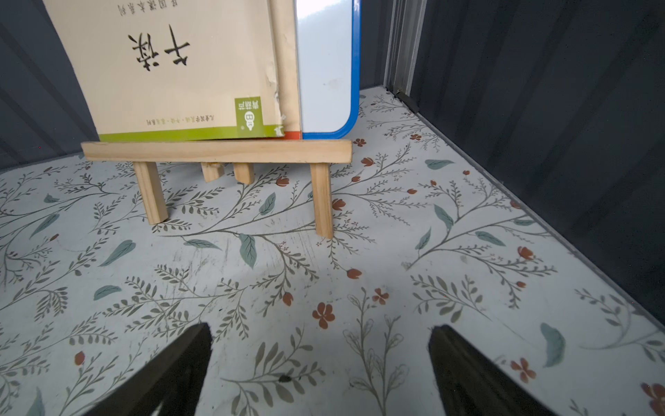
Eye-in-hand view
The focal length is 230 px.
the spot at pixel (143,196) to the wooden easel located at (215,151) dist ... 112 millimeters.
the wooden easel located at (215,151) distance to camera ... 167 millimeters.
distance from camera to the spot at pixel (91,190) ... 285 millimeters.
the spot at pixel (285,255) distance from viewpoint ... 210 millimeters.
